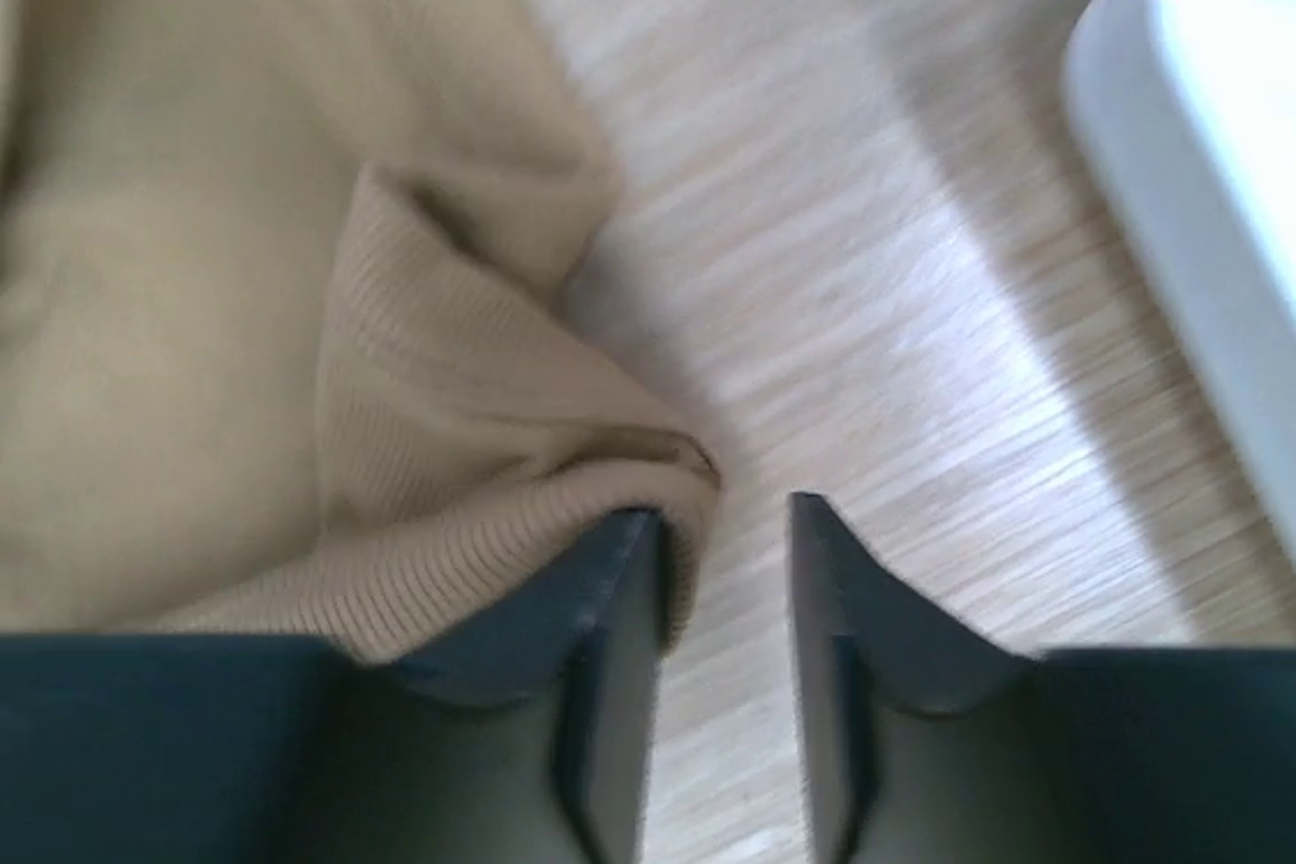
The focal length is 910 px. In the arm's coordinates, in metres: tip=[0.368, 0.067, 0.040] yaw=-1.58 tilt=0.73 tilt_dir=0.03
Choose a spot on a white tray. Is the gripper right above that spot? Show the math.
White tray: at (1274, 75)
Spot straight below the gripper: (728, 492)
Error right in the image ≈ 0.083 m
Error up in the image ≈ 0.071 m
Image right, in the arm's axes = (cos(yaw), sin(yaw)) = (cos(-1.58), sin(-1.58)) = (-0.009, -1.000)
Image up, in the arm's axes = (-sin(yaw), cos(yaw)) = (1.000, -0.009)
Move = error right × image right + error up × image up = 0.083 × (-0.009, -1.000) + 0.071 × (1.000, -0.009) = (0.070, -0.084) m
Goal = tip + move = (0.368, 0.067) + (0.070, -0.084) = (0.438, -0.017) m
Length of the move = √(0.070² + (-0.084)²) = 0.109 m
Lined up (within 0.02 m)? 0.109 ≥ 0.02, so no
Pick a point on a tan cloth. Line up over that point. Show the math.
Tan cloth: at (308, 179)
Spot straight below the gripper: (728, 492)
Error right in the image ≈ -0.080 m
Error up in the image ≈ 0.058 m
Image right, in the arm's axes = (cos(yaw), sin(yaw)) = (cos(-1.58), sin(-1.58)) = (-0.009, -1.000)
Image up, in the arm's axes = (-sin(yaw), cos(yaw)) = (1.000, -0.009)
Move = error right × image right + error up × image up = -0.080 × (-0.009, -1.000) + 0.058 × (1.000, -0.009) = (0.059, 0.079) m
Goal = tip + move = (0.368, 0.067) + (0.059, 0.079) = (0.427, 0.146) m
Length of the move = √(0.059² + 0.079²) = 0.099 m
Lined up to begin with (within 0.02 m)? 0.099 ≥ 0.02, so no
